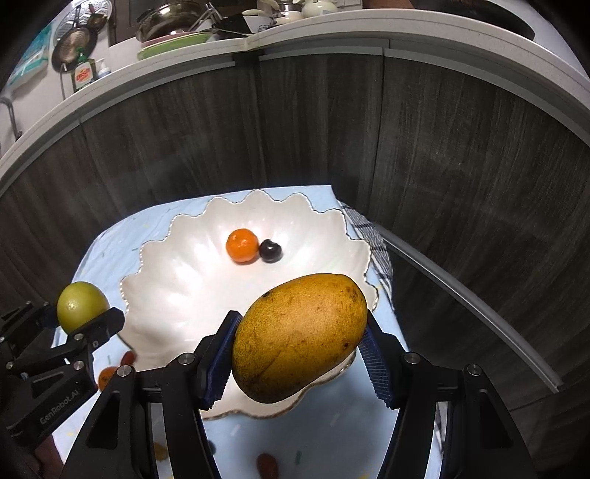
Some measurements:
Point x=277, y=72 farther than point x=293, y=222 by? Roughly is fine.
about 8 centimeters
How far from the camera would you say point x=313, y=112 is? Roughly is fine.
about 39 centimeters
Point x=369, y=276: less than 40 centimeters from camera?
yes
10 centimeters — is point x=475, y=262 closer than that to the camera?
no
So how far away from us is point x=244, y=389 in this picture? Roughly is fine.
about 9 centimeters
